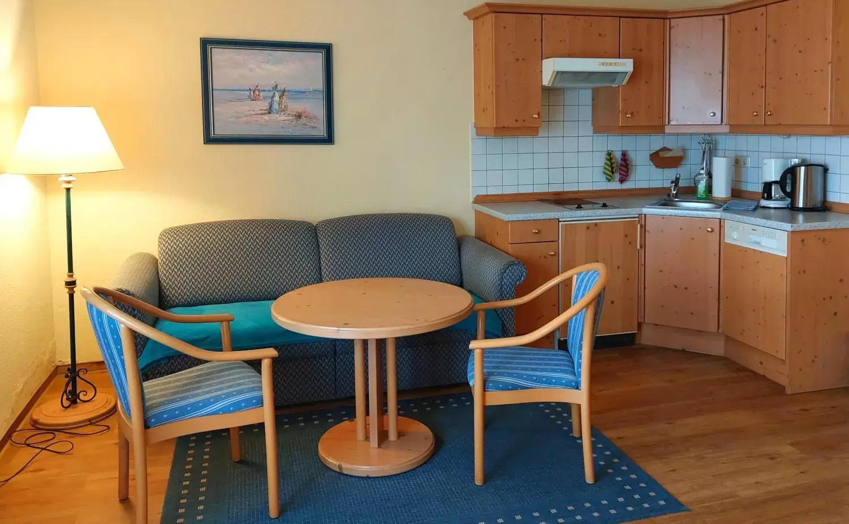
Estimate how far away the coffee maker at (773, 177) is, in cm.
437.1
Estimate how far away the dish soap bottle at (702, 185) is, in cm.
476.2
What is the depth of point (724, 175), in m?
4.715
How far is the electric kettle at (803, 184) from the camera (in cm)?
416.0
